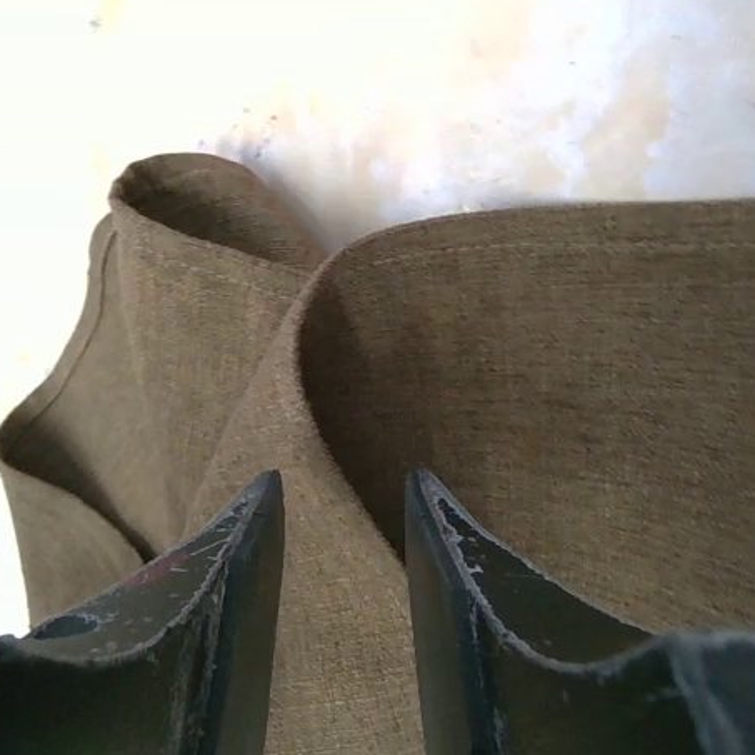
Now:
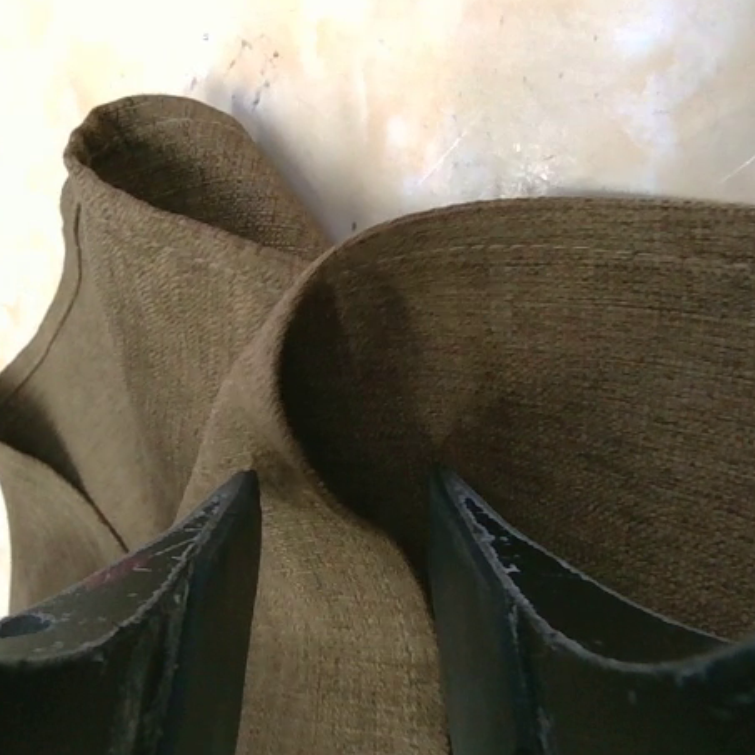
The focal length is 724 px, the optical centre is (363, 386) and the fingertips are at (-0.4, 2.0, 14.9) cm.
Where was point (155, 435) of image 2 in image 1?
[168, 442]
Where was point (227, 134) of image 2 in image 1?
[242, 179]
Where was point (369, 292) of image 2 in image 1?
[366, 290]
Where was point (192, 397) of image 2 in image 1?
[203, 403]
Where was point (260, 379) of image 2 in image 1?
[278, 373]
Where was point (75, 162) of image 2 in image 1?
[119, 201]
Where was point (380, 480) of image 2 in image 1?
[374, 455]
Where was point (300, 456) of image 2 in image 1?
[313, 442]
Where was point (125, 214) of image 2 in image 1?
[160, 240]
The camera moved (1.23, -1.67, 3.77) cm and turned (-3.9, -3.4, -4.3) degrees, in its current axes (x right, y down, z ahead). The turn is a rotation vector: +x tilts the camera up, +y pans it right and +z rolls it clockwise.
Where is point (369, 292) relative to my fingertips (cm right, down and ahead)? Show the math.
In image 1: (366, 290)
Lens distortion: small
Without the rotation = (366, 290) rotated by (3.9, 3.4, 4.3) degrees = (418, 241)
Parallax in y = 241 − 292 = -51 px
Pixels from centre = 241 − 386 = -145 px
Depth = (focal length × move down − pixels from centre × move ahead) ÷ parallax = (724 × (-1.67) − (-145) × 3.77) ÷ (-51) = (-1209.08 − (-546.65)) ÷ (-51) = -662.43 ÷ (-51) = 13.0 cm
Right of the camera = (x − centre x) × depth ÷ focal length = (369 − 363) × 13.0 ÷ 724 = 0.1 cm
Down from the camera = (y − centre y) × depth ÷ focal length = (292 − 386) × 13.0 ÷ 724 = -1.7 cm
Offset = (right, down, depth) − fingertips = (0.1, -1.7, 13.0) − (-0.4, 2.0, 14.9) = (0.5, -3.7, -1.9) cm
Would the fingertips close on that exact spot? no
